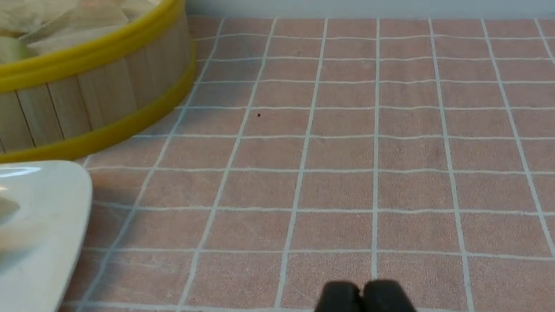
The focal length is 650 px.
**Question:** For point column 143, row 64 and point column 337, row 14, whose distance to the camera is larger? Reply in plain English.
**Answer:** The more distant is point column 337, row 14.

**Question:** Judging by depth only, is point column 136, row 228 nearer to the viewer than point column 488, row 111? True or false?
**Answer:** True.

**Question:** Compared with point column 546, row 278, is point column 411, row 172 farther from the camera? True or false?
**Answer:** True.

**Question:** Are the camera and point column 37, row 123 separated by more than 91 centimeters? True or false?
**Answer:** False.

